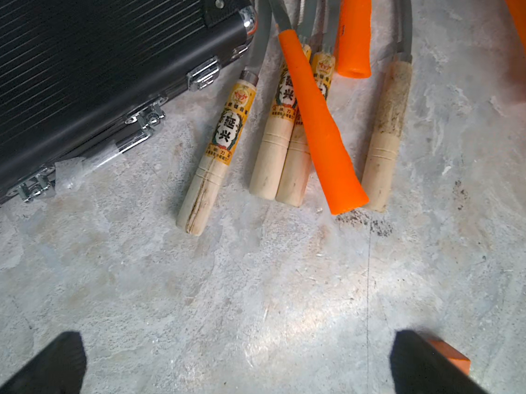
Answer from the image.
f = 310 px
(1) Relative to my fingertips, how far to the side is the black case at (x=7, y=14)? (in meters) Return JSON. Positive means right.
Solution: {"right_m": -0.147}
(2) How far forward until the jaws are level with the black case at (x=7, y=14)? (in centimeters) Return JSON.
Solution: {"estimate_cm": 15.8}
